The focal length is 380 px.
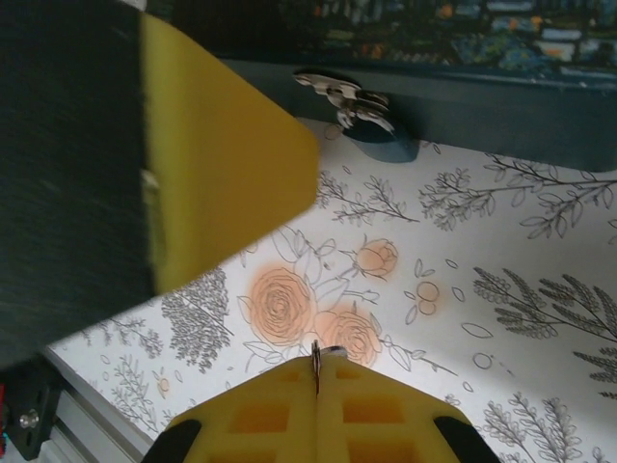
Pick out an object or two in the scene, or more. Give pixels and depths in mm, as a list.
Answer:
- padlock (375, 130): 142 mm

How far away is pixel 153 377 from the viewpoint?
23.6 centimetres

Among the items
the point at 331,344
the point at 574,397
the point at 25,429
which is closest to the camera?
the point at 574,397

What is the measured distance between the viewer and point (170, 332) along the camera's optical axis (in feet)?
0.760

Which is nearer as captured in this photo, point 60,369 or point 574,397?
point 574,397

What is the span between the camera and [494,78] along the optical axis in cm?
7.9

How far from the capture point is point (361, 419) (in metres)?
0.072

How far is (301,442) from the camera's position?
0.057 metres

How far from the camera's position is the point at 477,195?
0.148m

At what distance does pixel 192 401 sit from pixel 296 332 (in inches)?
3.36

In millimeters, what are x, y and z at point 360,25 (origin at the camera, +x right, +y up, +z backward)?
(12, 53, -96)

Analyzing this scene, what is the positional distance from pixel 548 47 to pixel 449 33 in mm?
20

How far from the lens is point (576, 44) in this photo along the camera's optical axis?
0.233 feet

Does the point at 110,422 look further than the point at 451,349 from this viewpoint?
Yes

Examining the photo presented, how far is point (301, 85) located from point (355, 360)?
11.7 centimetres

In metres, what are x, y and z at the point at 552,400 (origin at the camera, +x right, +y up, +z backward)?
(0.084, -0.059, -0.129)

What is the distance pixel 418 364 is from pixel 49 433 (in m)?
0.304

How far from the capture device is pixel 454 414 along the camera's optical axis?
6.4 cm
